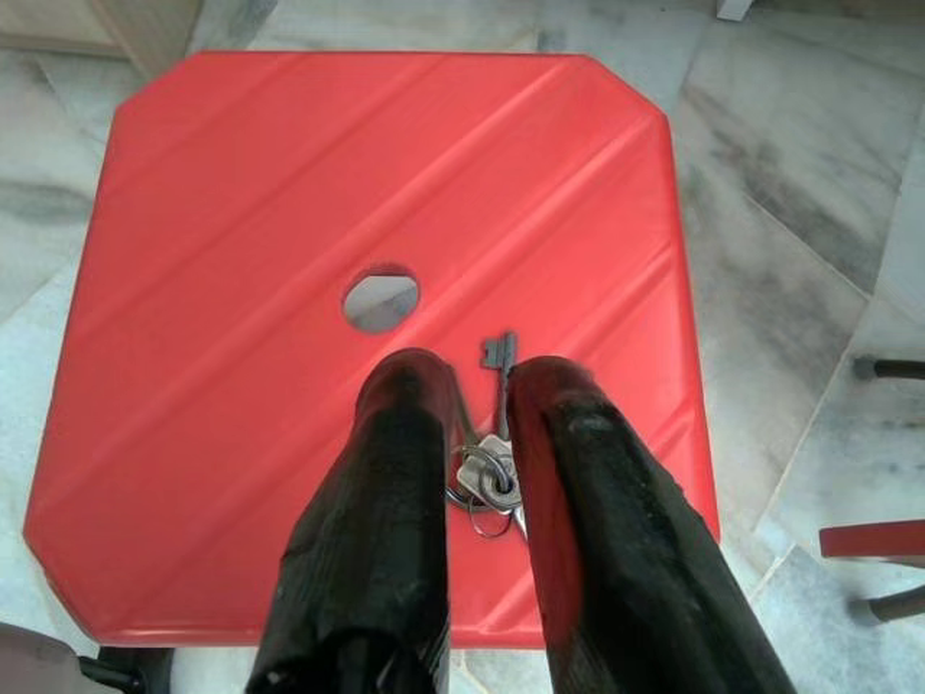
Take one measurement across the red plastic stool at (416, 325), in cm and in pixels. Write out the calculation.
Real span ≈ 26.6 cm
Edge pixels: (58, 370), (689, 291)
Span in the image = √((689 - 58)² + (370 - 291)²) = 636 px
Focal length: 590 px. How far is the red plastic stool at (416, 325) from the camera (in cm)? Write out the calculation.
Distance = focal length × real span / span in the image = 590 × 26.6 / 636 = 24.7 cm
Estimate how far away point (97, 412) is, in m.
0.233
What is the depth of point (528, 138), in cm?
27.2
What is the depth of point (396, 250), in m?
0.254
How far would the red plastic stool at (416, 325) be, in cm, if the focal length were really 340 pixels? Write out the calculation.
Distance = focal length × real span / span in the image = 340 × 26.6 / 636 = 14.2 cm
